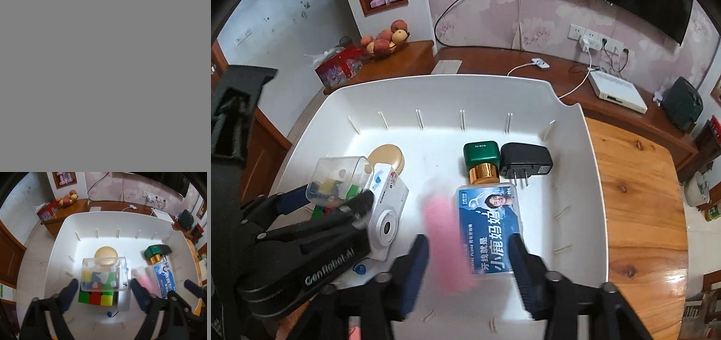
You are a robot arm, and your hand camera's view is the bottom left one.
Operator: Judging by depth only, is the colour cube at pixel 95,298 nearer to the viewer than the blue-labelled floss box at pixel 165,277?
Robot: Yes
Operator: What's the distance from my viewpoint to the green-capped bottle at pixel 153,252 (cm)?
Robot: The green-capped bottle at pixel 153,252 sits about 16.4 centimeters away.
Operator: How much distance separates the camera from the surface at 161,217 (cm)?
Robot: Maybe 67.1 centimeters.
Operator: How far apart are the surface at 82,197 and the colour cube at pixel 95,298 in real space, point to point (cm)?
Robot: Just about 106.1 centimeters.
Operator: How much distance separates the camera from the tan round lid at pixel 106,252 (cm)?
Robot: Around 18.9 centimeters.
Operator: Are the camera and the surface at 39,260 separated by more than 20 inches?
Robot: Yes
